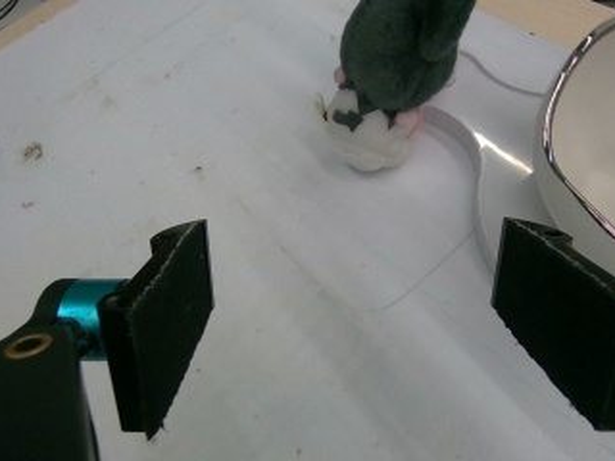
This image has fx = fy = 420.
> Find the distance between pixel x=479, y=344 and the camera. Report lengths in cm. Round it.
approx. 21 cm
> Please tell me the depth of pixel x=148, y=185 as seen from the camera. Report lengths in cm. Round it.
approx. 30 cm
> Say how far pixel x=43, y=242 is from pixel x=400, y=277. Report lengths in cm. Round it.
approx. 24 cm
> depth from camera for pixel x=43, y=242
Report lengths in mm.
approx. 290 mm
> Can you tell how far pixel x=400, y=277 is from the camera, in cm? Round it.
approx. 23 cm
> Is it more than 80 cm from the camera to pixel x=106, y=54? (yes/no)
no
